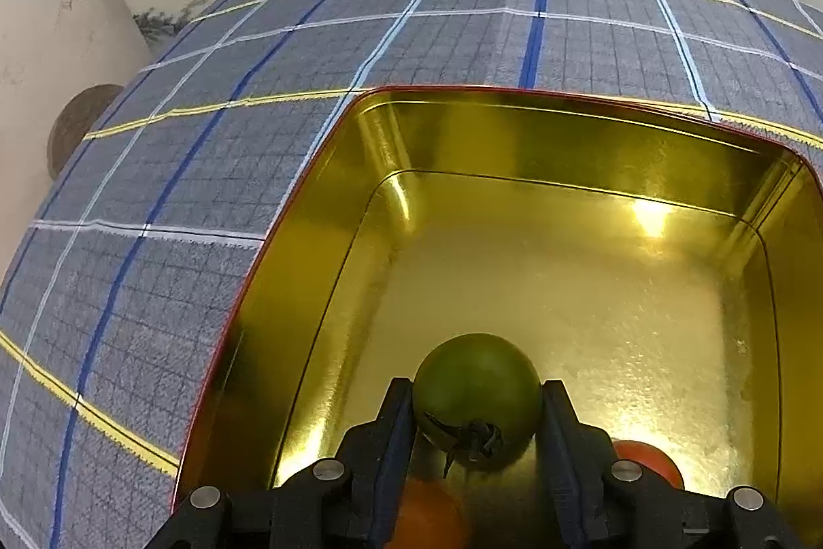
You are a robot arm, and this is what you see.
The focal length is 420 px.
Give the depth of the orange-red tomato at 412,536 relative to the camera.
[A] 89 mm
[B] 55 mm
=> [A] 89 mm
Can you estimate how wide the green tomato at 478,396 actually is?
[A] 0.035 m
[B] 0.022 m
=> [A] 0.035 m
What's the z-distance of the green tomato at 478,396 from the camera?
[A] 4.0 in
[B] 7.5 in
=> [A] 4.0 in
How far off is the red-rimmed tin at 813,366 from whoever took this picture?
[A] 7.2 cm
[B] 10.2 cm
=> [B] 10.2 cm
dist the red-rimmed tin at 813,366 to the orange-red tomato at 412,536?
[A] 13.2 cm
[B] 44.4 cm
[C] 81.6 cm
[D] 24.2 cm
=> [A] 13.2 cm
